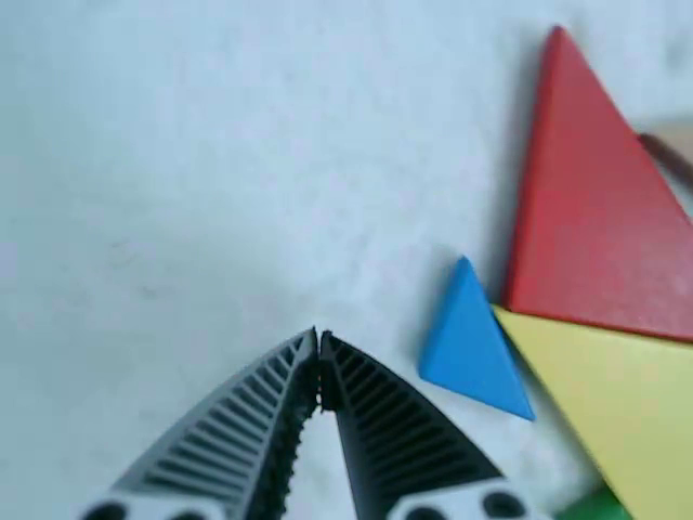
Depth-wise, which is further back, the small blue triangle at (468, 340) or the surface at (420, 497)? small blue triangle at (468, 340)
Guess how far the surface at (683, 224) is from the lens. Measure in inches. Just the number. 4.7
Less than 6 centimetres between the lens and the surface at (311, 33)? No
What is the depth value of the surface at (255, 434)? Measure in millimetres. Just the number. 90
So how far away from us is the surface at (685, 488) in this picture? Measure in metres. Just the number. 0.133
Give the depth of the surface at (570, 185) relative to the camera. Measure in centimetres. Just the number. 12.0
